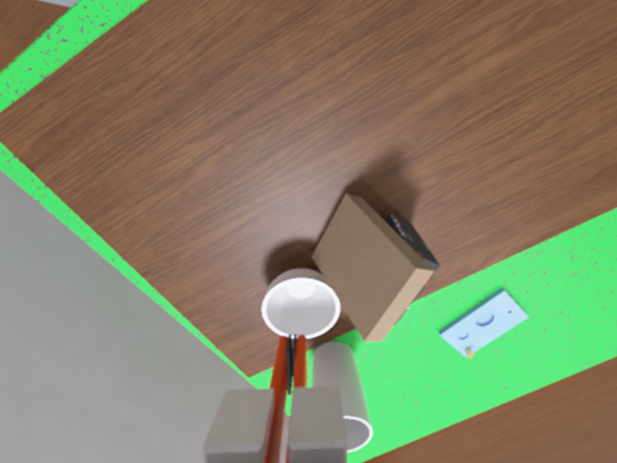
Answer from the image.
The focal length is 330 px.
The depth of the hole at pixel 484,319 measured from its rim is 0.2 inches.
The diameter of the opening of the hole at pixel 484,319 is 1.1 inches.
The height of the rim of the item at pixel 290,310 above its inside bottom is 1.8 inches.
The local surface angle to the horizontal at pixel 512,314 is 0°.
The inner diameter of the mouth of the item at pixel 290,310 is 3.3 inches.
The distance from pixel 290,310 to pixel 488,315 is 11.4 inches.
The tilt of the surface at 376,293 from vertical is 23°.
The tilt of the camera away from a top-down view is 27°.
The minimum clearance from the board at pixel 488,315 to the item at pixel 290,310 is 7.1 inches.
